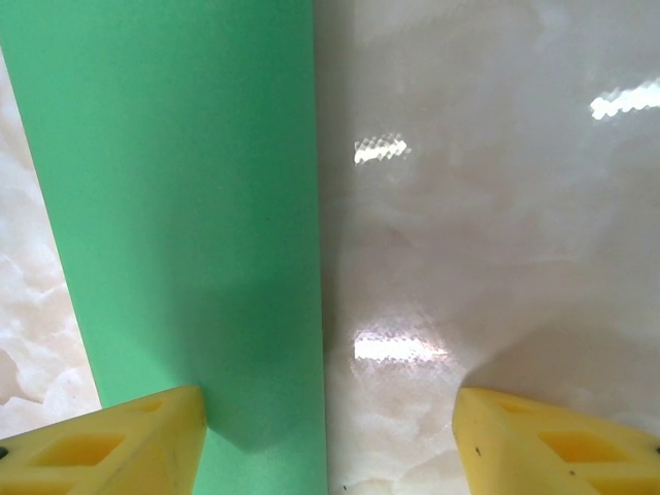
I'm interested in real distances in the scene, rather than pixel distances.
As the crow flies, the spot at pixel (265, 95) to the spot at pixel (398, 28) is 1 in.
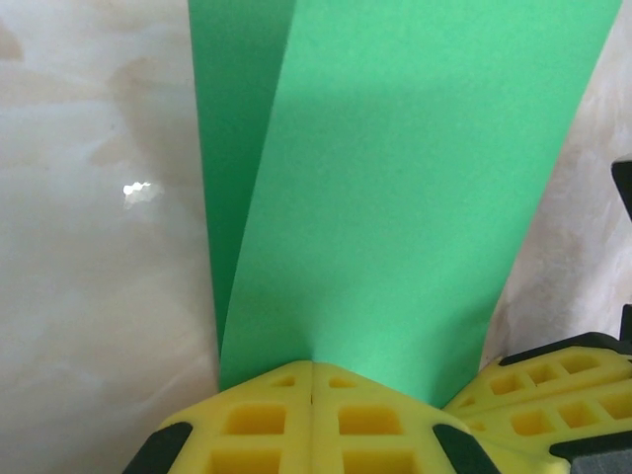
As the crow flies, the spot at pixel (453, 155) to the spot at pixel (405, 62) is 1 in.
